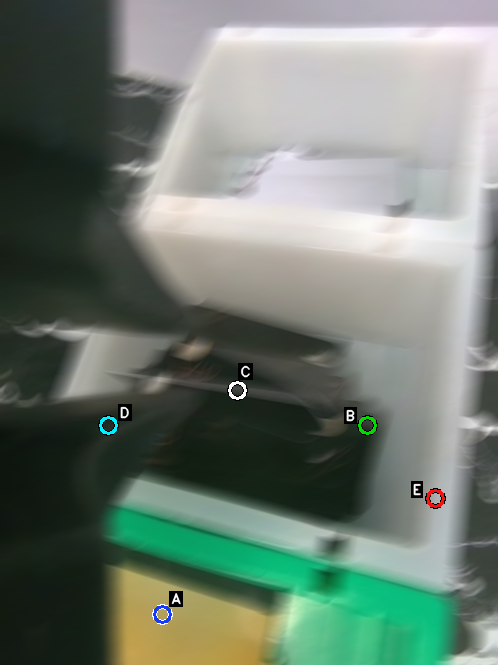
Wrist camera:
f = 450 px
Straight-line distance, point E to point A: 12.6 cm.
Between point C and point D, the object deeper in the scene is point C.
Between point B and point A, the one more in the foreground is point A.
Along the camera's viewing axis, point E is 13.8 cm out.
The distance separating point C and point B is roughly 6.7 cm.
